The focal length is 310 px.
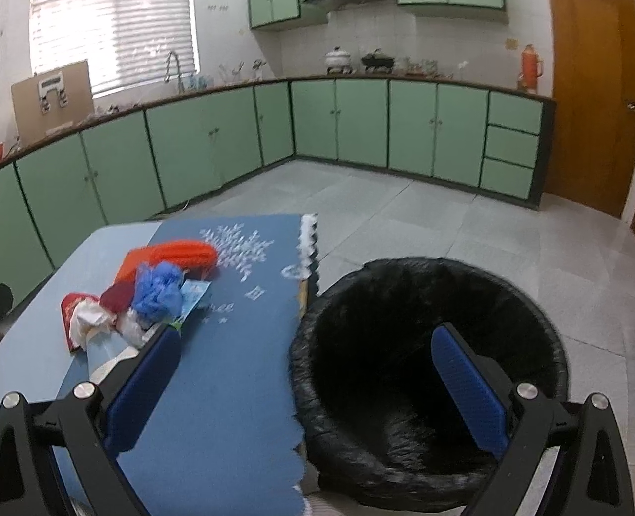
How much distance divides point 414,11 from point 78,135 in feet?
7.87

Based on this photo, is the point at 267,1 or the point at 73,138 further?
the point at 267,1

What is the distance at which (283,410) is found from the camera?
272 mm

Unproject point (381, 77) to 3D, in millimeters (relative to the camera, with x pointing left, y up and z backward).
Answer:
(-464, 1263, -1833)

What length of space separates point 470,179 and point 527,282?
982 millimetres

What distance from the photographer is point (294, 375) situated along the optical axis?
0.29 m

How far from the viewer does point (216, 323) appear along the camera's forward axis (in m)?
0.38

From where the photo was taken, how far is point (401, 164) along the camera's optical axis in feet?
6.91

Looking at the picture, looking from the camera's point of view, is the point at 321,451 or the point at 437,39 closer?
the point at 321,451

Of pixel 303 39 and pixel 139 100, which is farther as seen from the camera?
pixel 303 39

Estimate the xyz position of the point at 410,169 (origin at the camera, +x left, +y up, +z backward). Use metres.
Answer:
(-0.685, 0.637, -2.088)

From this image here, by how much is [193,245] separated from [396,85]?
1939mm

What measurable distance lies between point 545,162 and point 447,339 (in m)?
2.03

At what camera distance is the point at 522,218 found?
1.56 m

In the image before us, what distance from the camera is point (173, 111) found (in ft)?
5.16

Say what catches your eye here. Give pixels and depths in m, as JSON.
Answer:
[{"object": "blue wad", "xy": [159, 293], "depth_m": 0.329}]

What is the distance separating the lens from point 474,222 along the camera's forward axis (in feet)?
5.09

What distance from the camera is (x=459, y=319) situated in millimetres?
425
